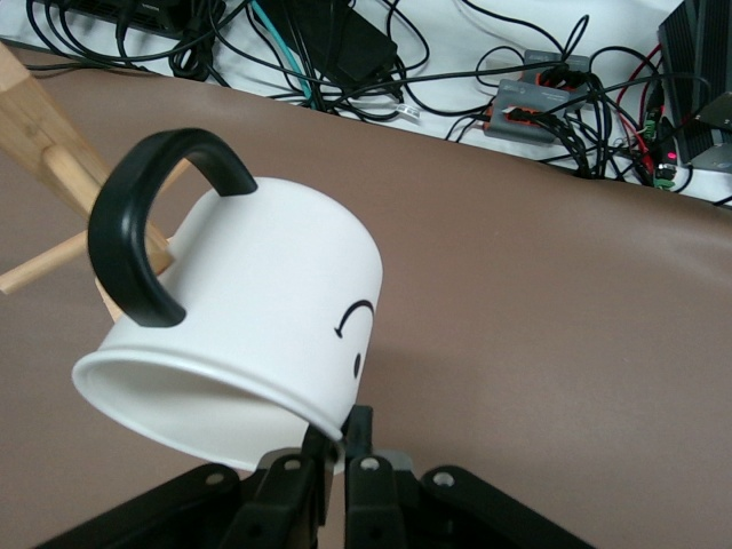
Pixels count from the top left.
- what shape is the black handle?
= A curved C shape
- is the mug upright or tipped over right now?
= Tipped, mouth angled downward
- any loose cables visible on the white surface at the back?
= Yes, there's a tangle of cables back there.
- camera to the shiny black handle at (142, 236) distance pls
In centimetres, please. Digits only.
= 10.6
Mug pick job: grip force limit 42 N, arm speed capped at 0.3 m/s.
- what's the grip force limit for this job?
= 42 N
